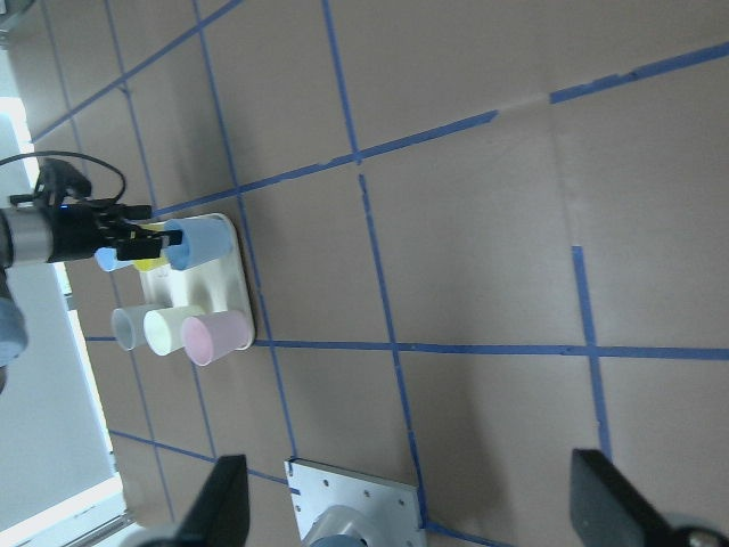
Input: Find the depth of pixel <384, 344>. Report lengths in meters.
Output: 0.673
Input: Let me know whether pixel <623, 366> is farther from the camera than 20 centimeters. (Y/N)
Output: Y
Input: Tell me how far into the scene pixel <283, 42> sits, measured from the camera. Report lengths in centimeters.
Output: 67.4
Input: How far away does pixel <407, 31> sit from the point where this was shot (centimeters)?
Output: 56.0
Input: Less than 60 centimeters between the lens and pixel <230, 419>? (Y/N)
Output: N
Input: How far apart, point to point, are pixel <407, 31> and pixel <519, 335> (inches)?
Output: 13.4
